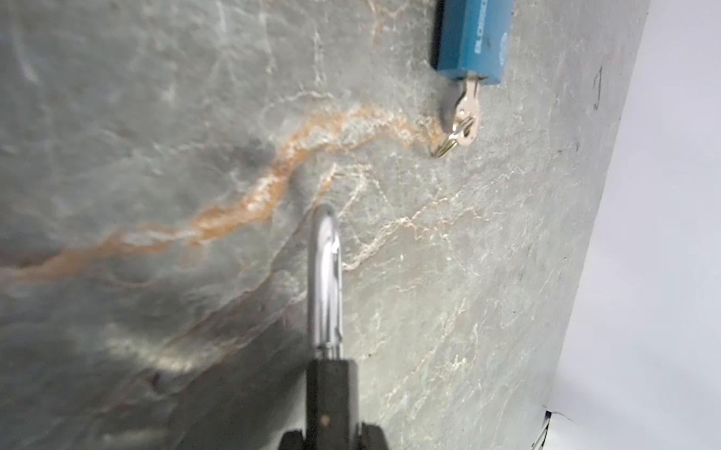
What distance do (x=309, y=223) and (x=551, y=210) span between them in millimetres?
282

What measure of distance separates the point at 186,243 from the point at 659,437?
2.389ft

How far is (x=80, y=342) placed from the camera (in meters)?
0.06

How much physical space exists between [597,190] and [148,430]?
22.84 inches

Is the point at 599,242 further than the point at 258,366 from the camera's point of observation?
Yes

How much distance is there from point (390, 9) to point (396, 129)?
31mm

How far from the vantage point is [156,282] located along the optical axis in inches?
2.54

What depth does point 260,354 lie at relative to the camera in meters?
0.09

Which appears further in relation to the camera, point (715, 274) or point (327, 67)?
point (715, 274)

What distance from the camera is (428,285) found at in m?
0.16

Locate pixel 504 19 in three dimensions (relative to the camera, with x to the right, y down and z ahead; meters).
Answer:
(0.048, -0.066, 0.135)

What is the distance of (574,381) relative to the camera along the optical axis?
1.980 ft

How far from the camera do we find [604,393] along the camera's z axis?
1.922ft

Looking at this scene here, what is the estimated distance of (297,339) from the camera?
9.9 cm

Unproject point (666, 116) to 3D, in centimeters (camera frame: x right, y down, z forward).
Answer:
(42.3, -14.0, 56.5)

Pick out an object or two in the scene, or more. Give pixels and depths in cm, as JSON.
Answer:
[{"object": "black padlock", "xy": [328, 391], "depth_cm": 7.7}]

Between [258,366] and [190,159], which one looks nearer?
[190,159]

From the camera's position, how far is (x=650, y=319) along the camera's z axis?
1.833 ft
